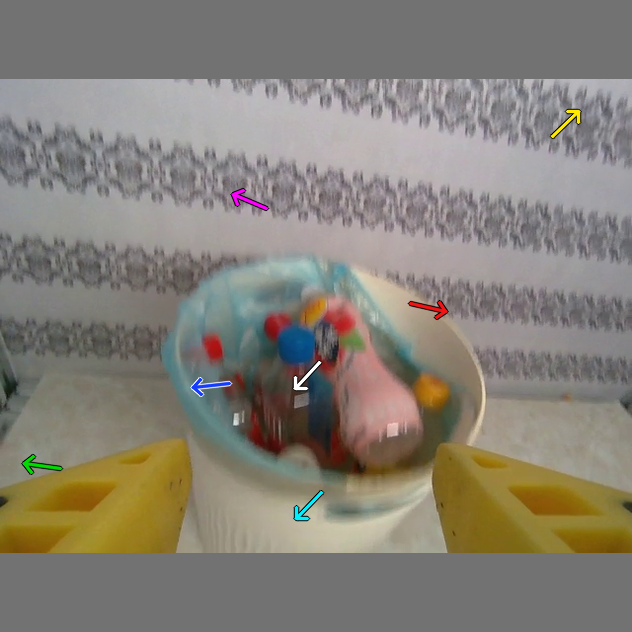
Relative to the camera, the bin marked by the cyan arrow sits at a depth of two hundred sixty-two millimetres.
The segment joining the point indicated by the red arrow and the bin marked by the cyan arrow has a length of four hundred sixty-two millimetres.
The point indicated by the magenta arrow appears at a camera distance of four hundred seventy-three millimetres.
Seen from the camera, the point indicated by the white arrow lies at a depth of three hundred twenty-eight millimetres.
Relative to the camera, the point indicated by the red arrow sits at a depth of six hundred thirty-four millimetres.
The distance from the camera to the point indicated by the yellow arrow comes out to four hundred sixty-one millimetres.
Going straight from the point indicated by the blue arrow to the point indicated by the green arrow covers three hundred ninety-one millimetres.
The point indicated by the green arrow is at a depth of four hundred ninety-one millimetres.
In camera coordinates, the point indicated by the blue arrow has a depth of two hundred sixty-two millimetres.
